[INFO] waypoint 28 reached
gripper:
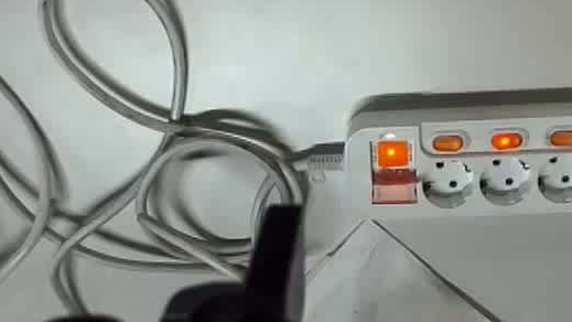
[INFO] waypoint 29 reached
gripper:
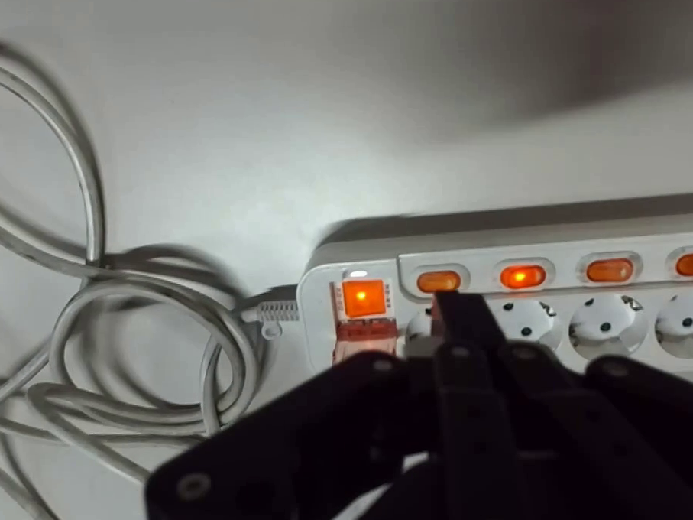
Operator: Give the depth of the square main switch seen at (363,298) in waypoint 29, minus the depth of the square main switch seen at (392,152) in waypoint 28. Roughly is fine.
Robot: -28 cm
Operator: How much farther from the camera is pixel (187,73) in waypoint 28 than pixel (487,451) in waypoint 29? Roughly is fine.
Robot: 52 cm
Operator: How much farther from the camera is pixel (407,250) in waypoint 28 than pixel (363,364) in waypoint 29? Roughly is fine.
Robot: 53 cm
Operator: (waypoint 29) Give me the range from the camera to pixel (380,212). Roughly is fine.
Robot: Roughly 32 cm
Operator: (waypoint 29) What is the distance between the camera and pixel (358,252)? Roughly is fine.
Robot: Roughly 30 cm
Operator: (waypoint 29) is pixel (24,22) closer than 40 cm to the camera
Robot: Yes
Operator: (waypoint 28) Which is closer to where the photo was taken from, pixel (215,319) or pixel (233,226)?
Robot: Pixel (215,319)
